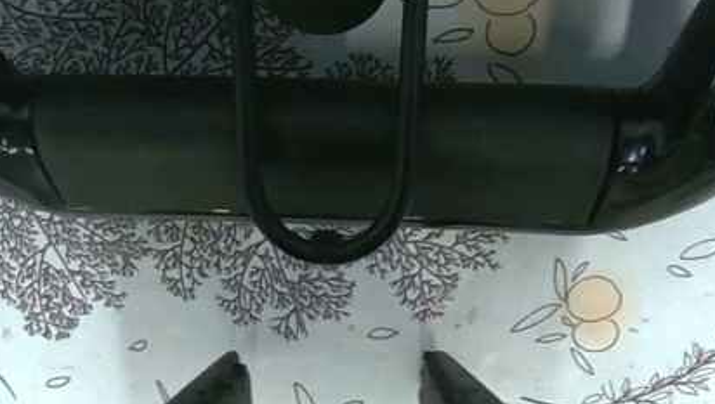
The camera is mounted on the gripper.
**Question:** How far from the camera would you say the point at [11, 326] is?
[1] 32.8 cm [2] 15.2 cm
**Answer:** [2] 15.2 cm

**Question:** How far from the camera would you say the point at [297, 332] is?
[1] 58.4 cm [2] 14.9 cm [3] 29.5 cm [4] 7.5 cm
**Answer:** [2] 14.9 cm

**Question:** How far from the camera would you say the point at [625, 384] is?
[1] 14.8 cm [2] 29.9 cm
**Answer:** [1] 14.8 cm

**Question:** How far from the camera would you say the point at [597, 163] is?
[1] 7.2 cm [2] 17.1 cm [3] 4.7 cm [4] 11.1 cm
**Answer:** [4] 11.1 cm

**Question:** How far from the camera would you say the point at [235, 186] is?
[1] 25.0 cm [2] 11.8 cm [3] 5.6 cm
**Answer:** [2] 11.8 cm

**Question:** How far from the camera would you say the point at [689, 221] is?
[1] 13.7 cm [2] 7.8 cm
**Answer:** [1] 13.7 cm

